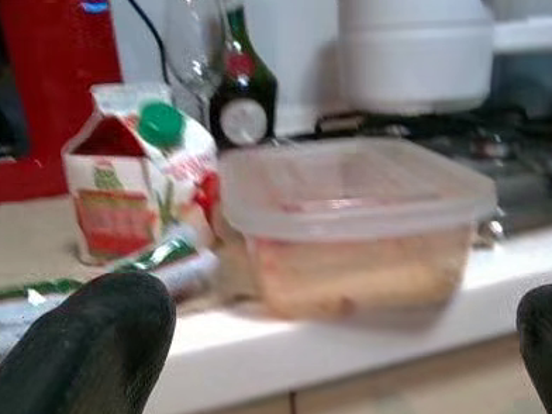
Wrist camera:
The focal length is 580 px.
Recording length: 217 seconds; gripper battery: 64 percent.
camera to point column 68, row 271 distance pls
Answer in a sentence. From the lens, point column 68, row 271 is about 37.0 centimetres away.
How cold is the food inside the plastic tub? I can't tell its temperature from a photo.
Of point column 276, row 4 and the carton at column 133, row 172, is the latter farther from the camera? Nope
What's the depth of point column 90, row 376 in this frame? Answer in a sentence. The z-distance from the camera to point column 90, row 376 is 6.8 centimetres.
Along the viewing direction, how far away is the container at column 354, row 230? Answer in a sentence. The container at column 354, row 230 is at a depth of 25.9 centimetres.
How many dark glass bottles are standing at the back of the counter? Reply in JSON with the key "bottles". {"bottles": 1}
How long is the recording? 217 seconds
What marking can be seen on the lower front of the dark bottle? It has a pale, round label or seal on it.
